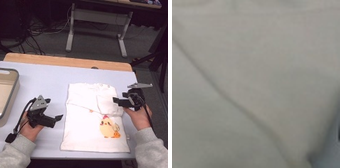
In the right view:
How far is the point at 320,91 from where the picture was taken? Measure in millimeters. Leave out the unit.
194

How far is the sleeve at 203,118 from where the picture was taken? Measure in millimeters. Leave out the unit.
184

How far is the point at 204,42 from where the picture was taken? Measure in millimeters. Leave out the unit.
203

How far is the point at 265,167 from where the picture was taken? Measure in millimeters. Leave out the unit.
171

